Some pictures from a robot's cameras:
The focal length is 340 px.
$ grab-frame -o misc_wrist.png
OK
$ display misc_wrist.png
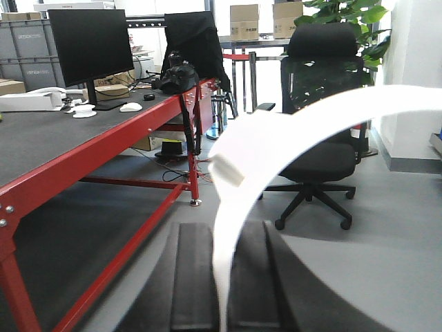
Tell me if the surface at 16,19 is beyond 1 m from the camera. Yes.
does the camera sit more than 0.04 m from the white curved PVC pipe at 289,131 Yes.
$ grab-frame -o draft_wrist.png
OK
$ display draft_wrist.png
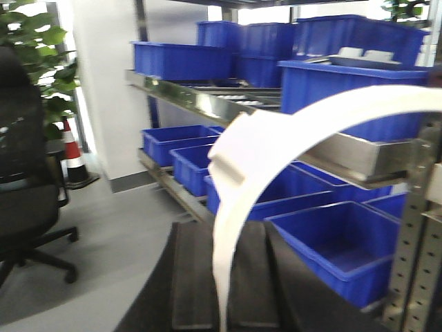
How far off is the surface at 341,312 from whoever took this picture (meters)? 0.07 m.
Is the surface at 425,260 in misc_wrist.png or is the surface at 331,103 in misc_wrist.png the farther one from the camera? The surface at 425,260 in misc_wrist.png.
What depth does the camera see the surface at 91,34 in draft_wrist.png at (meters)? 2.12 m.
